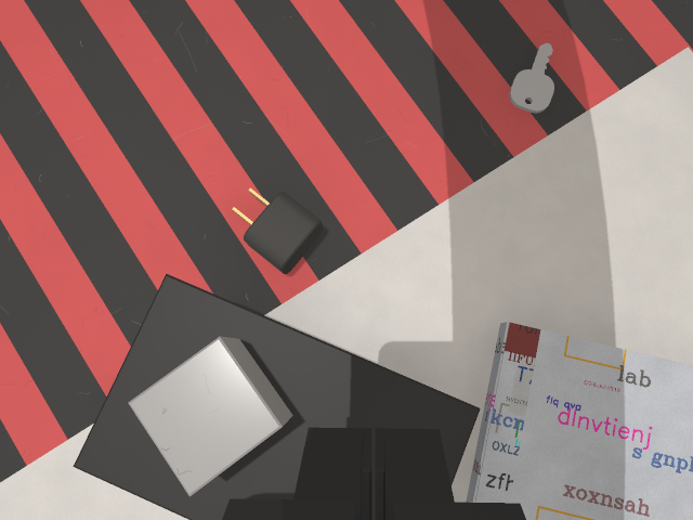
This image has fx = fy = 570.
What is the depth value of the cube at (210, 412)?
Around 16 cm.
Check whether the box at (297, 378) lies at a greater depth than the plug at (282, 231). Answer yes or no.
No.
how far away is the key at (534, 83) from the camera in this shot
Around 31 cm.
Depth to the spot at pixel (358, 236), please.
Around 30 cm.
I'd like the distance from the camera to the spot at pixel (446, 186).
Around 30 cm.
Measure the straight-line distance from the key at (534, 83) to the cube at (210, 412).
Around 25 cm.
